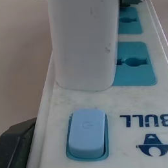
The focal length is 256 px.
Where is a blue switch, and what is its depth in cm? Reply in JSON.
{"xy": [87, 135], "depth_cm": 8.0}
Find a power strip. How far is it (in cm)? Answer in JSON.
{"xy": [140, 145], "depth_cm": 8.1}
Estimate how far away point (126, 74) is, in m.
0.11
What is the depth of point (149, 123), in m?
0.09
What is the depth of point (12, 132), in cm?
8.2
